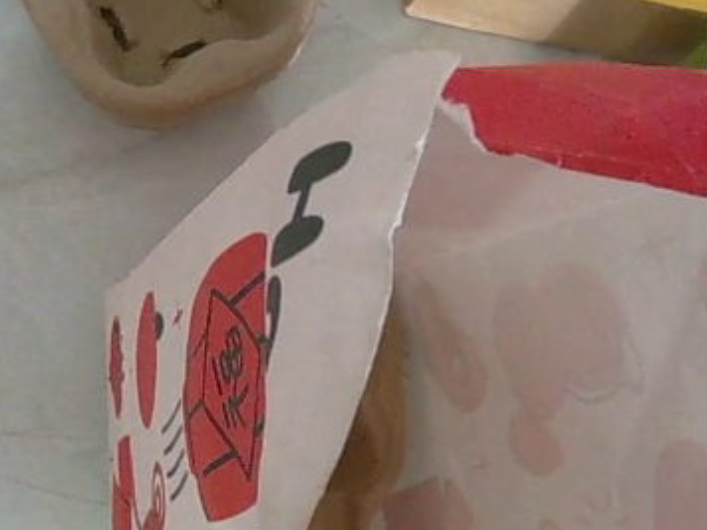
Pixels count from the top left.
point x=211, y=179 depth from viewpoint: 34.3 cm.
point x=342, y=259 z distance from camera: 8.9 cm.
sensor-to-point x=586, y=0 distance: 35.1 cm.
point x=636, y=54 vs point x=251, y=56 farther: Point x=636, y=54.
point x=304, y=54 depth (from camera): 36.4 cm.
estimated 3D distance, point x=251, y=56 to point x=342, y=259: 22.4 cm.
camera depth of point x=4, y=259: 31.6 cm.
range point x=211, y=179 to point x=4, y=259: 9.5 cm.
